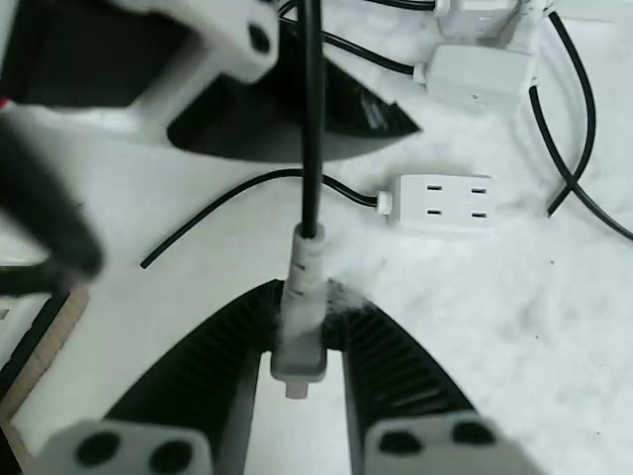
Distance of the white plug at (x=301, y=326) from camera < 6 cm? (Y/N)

N

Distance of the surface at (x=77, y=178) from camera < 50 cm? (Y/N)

Y

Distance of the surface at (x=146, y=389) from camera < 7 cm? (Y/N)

N

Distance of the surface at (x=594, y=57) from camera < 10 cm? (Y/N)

N

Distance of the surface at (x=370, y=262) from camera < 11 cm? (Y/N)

N

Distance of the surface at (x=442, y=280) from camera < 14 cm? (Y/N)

N

